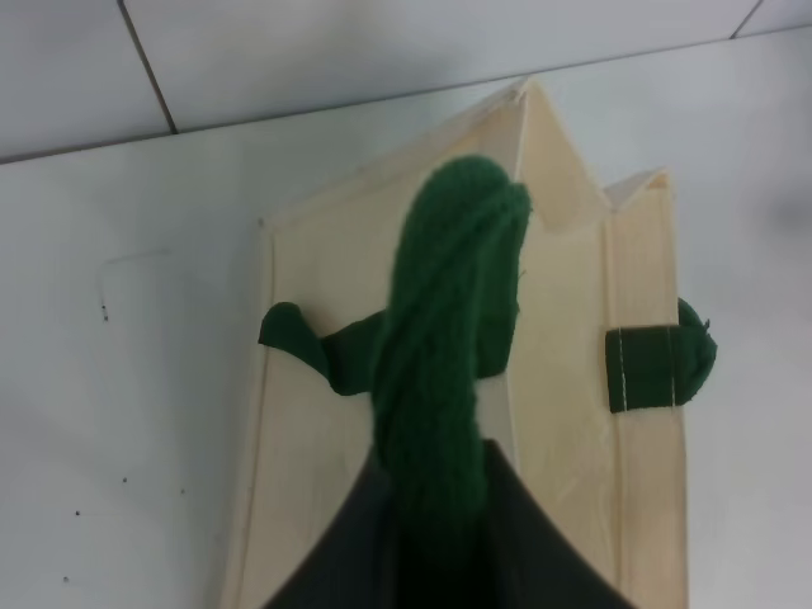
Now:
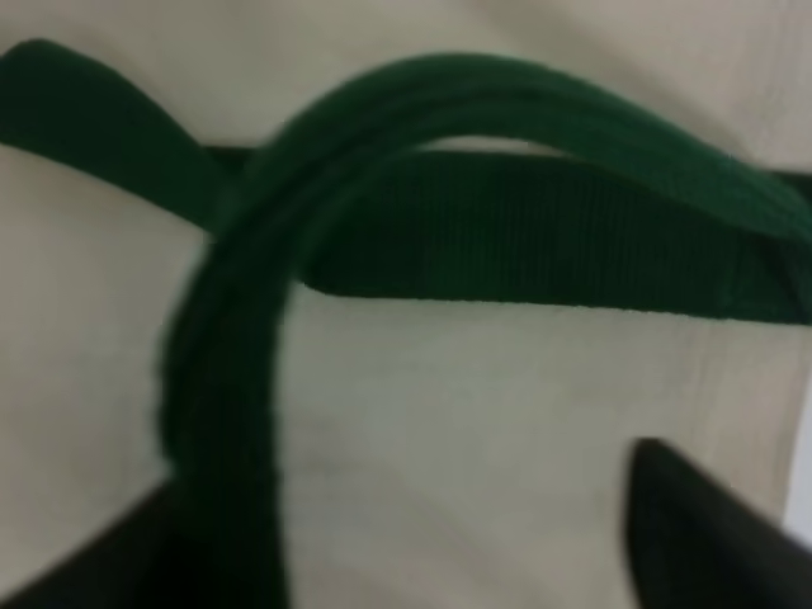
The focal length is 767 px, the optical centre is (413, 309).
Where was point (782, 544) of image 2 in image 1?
on the gripper
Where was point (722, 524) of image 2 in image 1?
on the gripper
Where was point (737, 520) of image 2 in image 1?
on the gripper
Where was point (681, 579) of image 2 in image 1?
on the gripper
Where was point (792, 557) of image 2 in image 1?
on the gripper
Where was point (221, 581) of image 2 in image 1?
on the gripper
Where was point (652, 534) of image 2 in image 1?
on the gripper
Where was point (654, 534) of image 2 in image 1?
on the gripper
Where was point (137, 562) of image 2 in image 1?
on the gripper
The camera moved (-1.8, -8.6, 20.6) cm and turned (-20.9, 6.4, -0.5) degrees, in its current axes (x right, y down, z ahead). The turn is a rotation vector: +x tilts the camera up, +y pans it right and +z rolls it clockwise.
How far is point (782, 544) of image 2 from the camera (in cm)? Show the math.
Same point in image 1: it moves with the camera, so can't triangulate
Estimated depth: about 9.1 cm
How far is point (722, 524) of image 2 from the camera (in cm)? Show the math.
Same point in image 1: it moves with the camera, so can't triangulate
Estimated depth: about 9.4 cm
